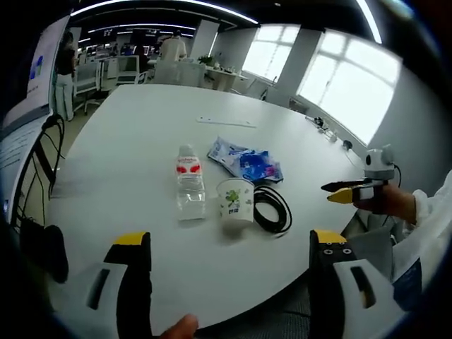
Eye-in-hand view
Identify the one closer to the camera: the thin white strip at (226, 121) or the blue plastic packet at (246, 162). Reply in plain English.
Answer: The blue plastic packet, I think.
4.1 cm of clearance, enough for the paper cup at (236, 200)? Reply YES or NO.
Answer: NO
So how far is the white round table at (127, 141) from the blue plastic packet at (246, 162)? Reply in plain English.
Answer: I get 33.4 cm.
